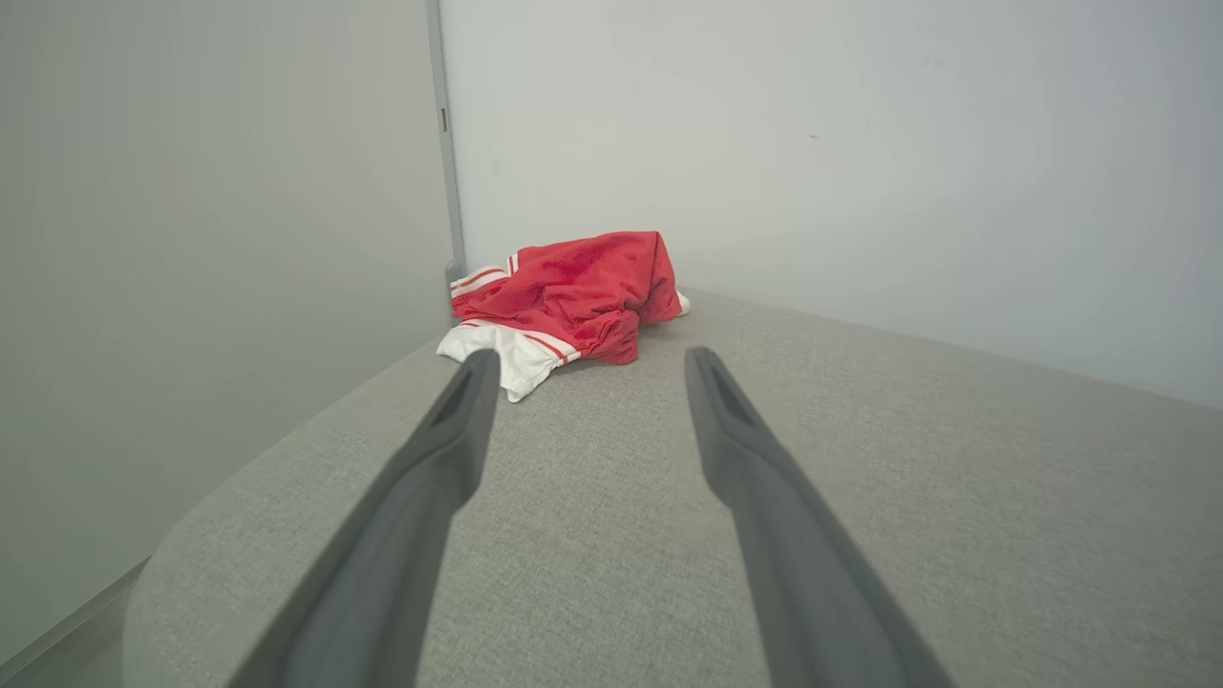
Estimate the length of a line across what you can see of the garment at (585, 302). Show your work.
Real size ~ 21.9 cm
Edge pixels: (438, 353), (673, 272)
Size in the image = sqrt((673 - 438)**2 + (353 - 272)**2) = 249 px
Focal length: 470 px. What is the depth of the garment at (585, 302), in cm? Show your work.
Distance = focal length * real size / size in the image = 470 * 21.9 / 249 = 41.3 cm
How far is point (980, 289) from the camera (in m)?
0.582
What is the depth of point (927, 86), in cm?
52.3
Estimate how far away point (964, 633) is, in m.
0.200
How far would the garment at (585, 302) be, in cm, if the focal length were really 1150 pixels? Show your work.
Distance = focal length * real size / size in the image = 1150 * 21.9 / 249 = 101.1 cm
